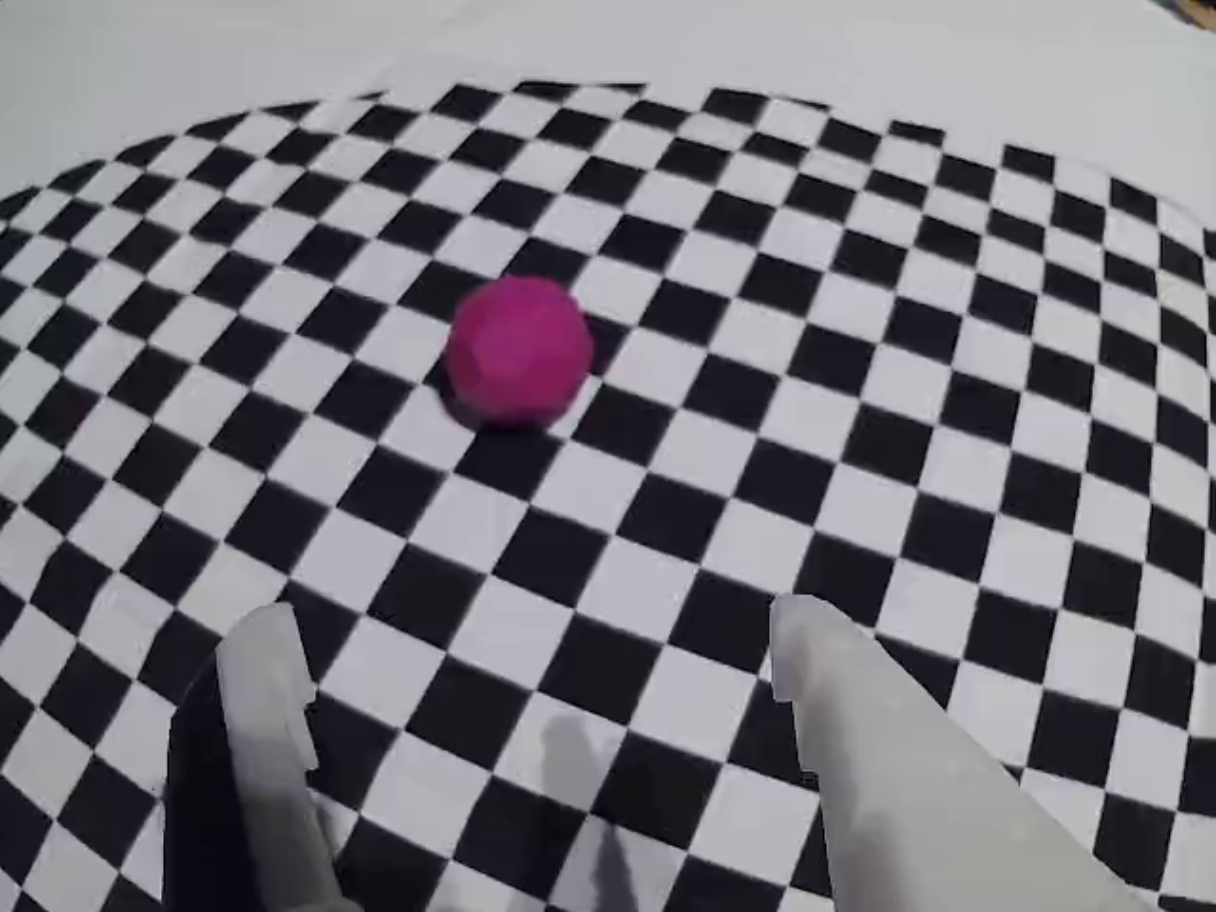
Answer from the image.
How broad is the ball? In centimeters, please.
around 3.3 cm

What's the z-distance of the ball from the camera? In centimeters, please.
around 22.2 cm

